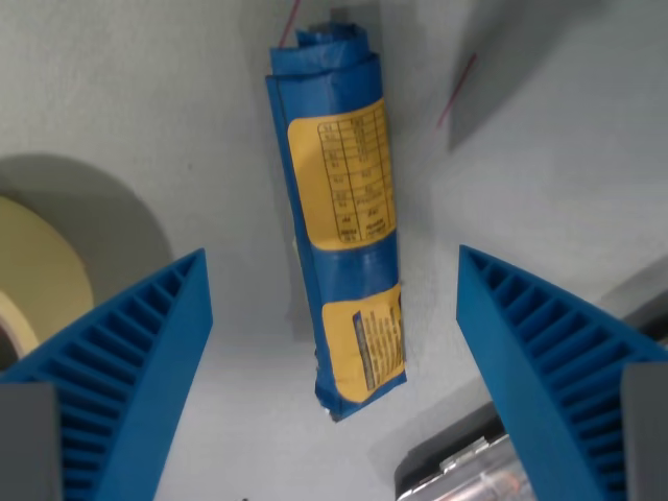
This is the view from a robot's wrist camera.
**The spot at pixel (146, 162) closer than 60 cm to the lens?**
Yes

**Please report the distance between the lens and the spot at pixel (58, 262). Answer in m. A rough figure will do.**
0.25 m

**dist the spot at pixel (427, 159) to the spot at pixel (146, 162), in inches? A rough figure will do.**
4 in

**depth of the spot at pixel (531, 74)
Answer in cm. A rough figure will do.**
23 cm

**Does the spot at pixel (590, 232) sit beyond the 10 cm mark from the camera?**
Yes

